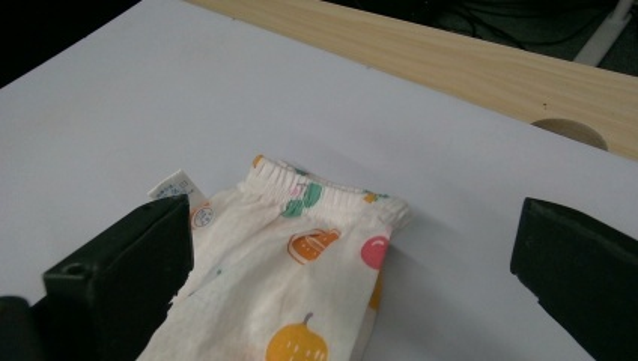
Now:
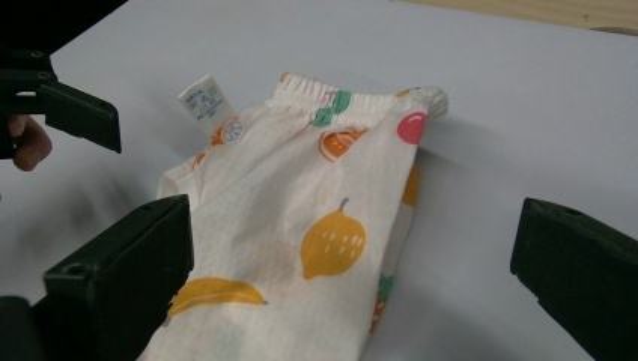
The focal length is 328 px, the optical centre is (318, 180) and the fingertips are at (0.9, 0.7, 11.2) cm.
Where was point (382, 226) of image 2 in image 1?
[344, 349]
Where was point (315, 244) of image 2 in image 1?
[280, 351]
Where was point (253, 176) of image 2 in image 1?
[221, 281]
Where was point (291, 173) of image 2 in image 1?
[259, 274]
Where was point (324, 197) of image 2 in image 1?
[290, 305]
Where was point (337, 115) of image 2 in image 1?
[308, 208]
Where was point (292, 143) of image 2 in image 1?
[263, 235]
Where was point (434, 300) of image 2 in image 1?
out of view
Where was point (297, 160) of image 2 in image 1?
[265, 259]
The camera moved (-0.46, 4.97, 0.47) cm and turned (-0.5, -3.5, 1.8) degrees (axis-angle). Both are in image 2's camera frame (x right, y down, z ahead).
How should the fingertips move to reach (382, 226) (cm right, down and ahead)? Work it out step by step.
Match in image 1: (344, 349)
Lens distortion: small
With the camera's turn undone = (344, 349) rotated by (0.5, 3.5, -1.8) degrees = (369, 345)
Parallax in y = 345 - 226 = 119 px
Pixels from centre = 345 - 180 = 165 px
Depth = (focal length × move down - pixels from centre × move ahead) / parallax = (328 × 4.97 - 165 × 0.47) / 119 = (1630.16 - 77.55) / 119 = 1552.61 / 119 = 13.0 cm
Right of the camera = (x - centre x) × depth / focal length = (382 - 318) × 13.0 / 328 = 2.5 cm
Down from the camera = (y - centre y) × depth / focal length = (226 - 180) × 13.0 / 328 = 1.8 cm
From the fingertips = (right, down, depth) - fingertips = (2.5, 1.8, 13.0) - (0.9, 0.7, 11.2) = (1.6, 1.1, 1.8) cm
Between the fingers? maybe
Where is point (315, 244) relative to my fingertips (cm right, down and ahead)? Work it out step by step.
Match in image 1: (280, 351)
Lens distortion: small
With the camera's turn undone = (280, 351) rotated by (0.5, 3.5, -1.8) degrees = (306, 347)
Parallax in y = 347 - 244 = 103 px
Pixels from centre = 347 - 180 = 167 px
Depth = (focal length × move down - pixels from centre × move ahead) / parallax = (328 × 4.97 - 167 × 0.47) / 103 = (1630.16 - 78.49) / 103 = 1551.67 / 103 = 15.1 cm
Right of the camera = (x - centre x) × depth / focal length = (315 - 318) × 15.1 / 328 = -0.1 cm
Down from the camera = (y - centre y) × depth / focal length = (244 - 180) × 15.1 / 328 = 2.9 cm
From the fingertips = (right, down, depth) - fingertips = (-0.1, 2.9, 15.1) - (0.9, 0.7, 11.2) = (-1.0, 2.2, 3.9) cm
Between the fingers? no
